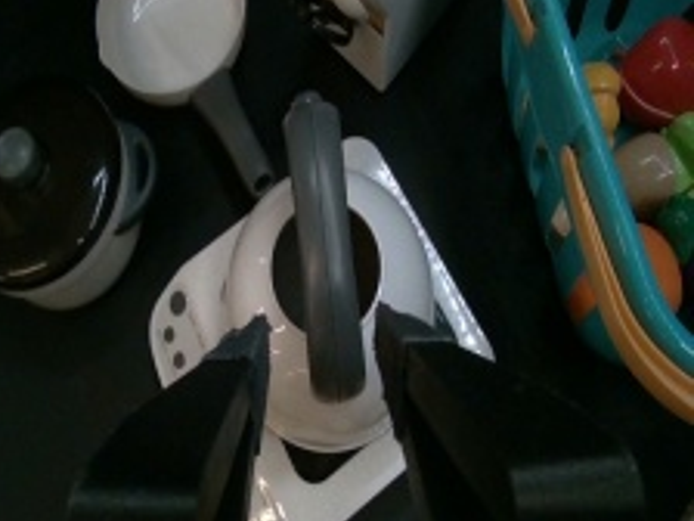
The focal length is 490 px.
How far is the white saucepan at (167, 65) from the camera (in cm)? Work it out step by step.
Actual size ≈ 9.5 cm
Edge pixels: (115, 73), (235, 56)
Apparent size = √((235 - 115)² + (73 - 56)²) = 121 px
Distance = focal length · actual size / apparent size = 490 · 9.5 / 121 = 38.5 cm
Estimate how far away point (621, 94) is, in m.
0.327
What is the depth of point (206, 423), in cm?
8.9
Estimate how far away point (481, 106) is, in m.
0.368
